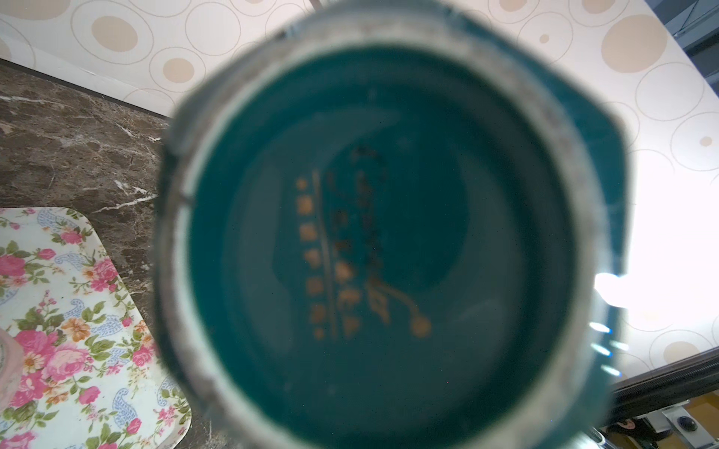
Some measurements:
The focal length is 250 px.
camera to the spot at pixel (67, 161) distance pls 35.0 centimetres.
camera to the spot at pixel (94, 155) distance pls 38.5 centimetres.
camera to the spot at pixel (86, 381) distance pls 25.7 centimetres.
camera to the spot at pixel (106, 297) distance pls 30.6 centimetres.
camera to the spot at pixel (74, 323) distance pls 27.2 centimetres.
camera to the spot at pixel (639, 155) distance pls 50.8 centimetres.
